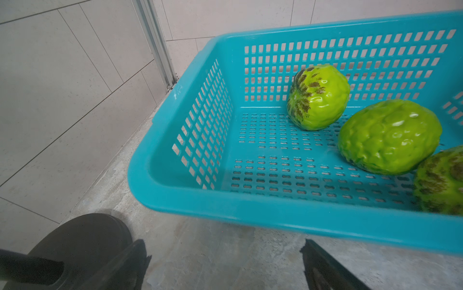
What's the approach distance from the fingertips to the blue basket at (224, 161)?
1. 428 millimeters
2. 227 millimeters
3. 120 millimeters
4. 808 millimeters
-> 3
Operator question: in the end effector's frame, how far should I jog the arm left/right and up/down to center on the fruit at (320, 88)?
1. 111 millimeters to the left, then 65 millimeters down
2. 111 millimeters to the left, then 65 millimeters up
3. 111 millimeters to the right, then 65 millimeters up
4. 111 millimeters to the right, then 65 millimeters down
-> 3
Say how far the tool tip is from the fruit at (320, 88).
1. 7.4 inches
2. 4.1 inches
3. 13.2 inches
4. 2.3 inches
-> 1
